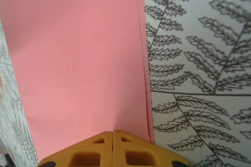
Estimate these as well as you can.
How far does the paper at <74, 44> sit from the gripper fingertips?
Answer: It measures 2.1 in.
